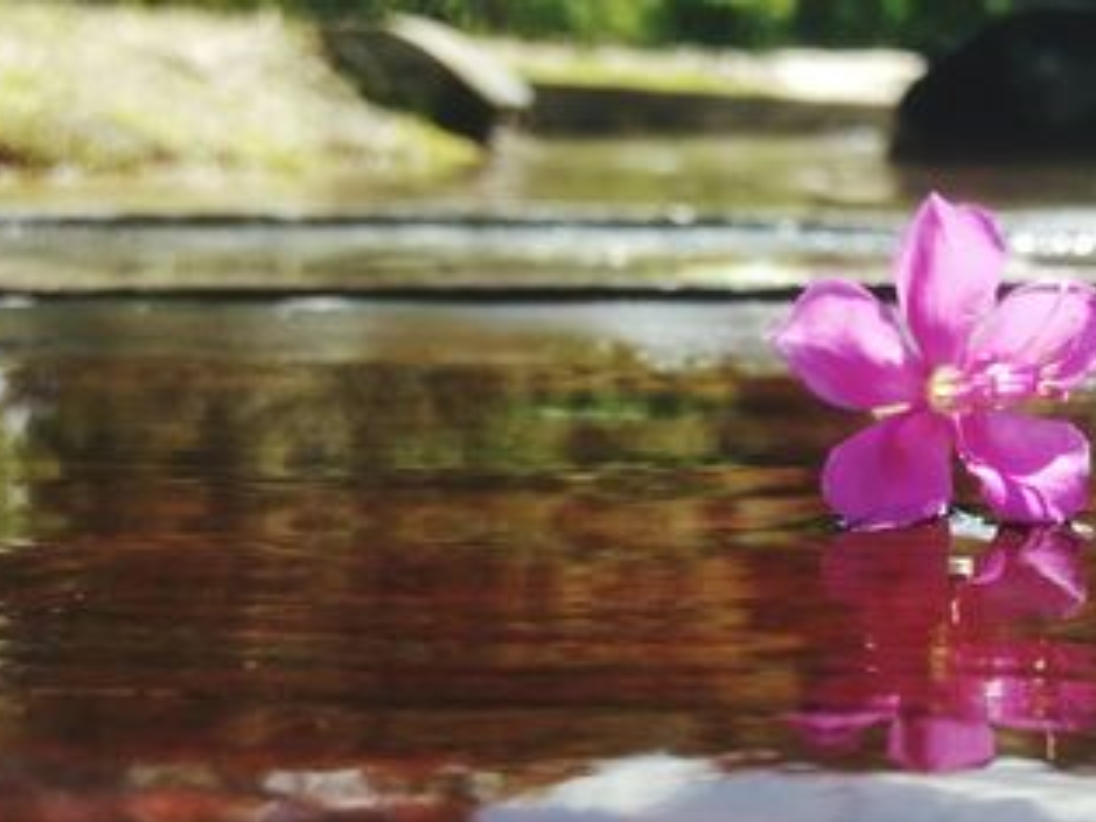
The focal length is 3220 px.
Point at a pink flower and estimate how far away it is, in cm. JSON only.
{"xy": [950, 379], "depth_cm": 34.7}
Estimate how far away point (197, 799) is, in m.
0.252
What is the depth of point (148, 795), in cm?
25.2
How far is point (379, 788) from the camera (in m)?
0.254
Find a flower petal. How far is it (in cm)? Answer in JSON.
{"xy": [947, 278], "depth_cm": 34.6}
